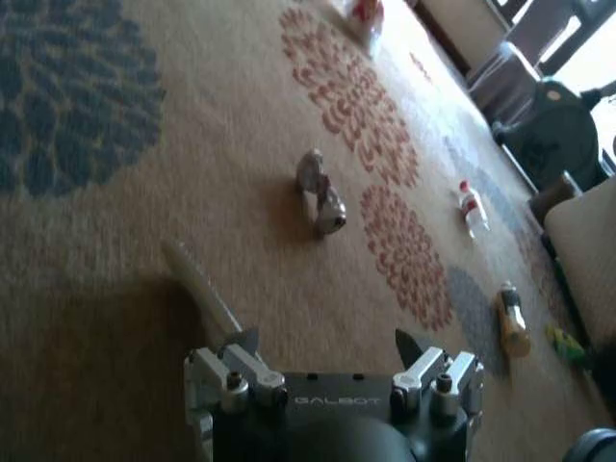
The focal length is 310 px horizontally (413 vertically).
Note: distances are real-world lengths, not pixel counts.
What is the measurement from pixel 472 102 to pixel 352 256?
8.354 feet

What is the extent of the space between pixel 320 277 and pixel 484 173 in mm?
1496

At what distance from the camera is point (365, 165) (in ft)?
2.60

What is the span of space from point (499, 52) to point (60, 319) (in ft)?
11.09

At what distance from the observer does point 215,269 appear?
0.39 meters

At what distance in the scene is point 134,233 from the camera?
34.8 cm

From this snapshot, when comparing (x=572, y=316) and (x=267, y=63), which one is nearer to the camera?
(x=267, y=63)

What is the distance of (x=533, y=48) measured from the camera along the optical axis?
9.459 ft

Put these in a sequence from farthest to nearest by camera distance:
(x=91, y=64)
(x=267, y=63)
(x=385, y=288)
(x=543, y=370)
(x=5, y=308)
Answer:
(x=543, y=370) → (x=267, y=63) → (x=385, y=288) → (x=91, y=64) → (x=5, y=308)

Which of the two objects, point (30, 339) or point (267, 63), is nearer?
point (30, 339)

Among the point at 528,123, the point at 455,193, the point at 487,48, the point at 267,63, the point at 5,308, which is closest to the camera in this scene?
the point at 5,308

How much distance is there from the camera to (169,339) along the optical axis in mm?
322

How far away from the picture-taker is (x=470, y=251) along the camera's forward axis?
0.98m

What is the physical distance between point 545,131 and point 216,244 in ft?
9.52

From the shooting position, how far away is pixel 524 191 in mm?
2212

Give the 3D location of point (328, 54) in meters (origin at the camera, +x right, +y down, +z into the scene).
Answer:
(0.054, -0.429, 0.991)

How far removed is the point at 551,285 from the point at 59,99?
1.83 m

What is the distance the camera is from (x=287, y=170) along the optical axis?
578 mm

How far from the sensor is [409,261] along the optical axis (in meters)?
0.71

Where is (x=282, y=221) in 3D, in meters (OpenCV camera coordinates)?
(-0.047, -0.016, 0.506)

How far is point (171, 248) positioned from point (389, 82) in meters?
1.17

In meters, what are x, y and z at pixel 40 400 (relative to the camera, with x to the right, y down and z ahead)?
(-0.212, 0.098, 0.243)

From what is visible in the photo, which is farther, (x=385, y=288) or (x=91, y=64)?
(x=385, y=288)
